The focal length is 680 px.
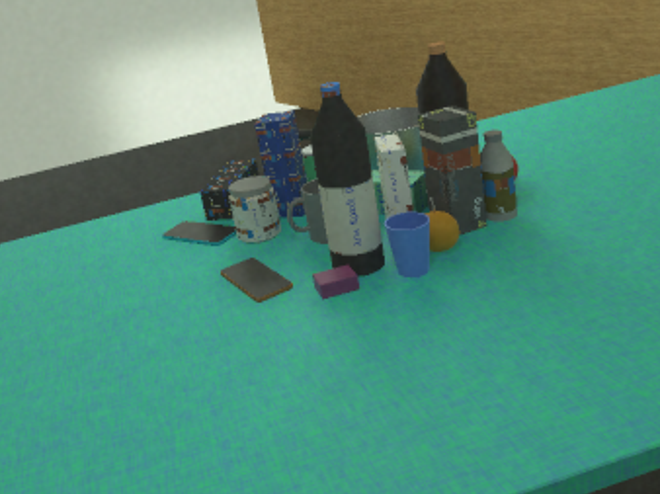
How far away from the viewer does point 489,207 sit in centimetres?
124.0

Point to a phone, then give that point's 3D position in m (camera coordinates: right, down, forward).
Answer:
(200, 233), at (-0.266, -0.029, 1.371)

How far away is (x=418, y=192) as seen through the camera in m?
1.306

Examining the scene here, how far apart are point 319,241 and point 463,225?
0.255 metres

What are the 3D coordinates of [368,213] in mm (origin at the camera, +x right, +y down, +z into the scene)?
(58, -55, 1092)

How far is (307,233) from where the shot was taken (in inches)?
51.73

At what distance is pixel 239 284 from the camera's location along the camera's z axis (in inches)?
45.05

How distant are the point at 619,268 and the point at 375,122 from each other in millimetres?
729

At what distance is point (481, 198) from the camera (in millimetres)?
1204

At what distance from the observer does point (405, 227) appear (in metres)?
1.122

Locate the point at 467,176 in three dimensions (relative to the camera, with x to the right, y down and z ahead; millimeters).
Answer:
(229, -122, 1178)

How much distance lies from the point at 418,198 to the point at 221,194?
1.339 feet

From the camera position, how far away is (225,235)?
134.2 centimetres

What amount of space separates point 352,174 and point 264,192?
268mm

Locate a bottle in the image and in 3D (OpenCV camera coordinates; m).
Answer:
[498,178], at (0.286, -0.122, 1.206)

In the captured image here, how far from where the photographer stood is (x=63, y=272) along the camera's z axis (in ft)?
4.307

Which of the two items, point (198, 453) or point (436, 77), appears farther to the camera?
point (436, 77)
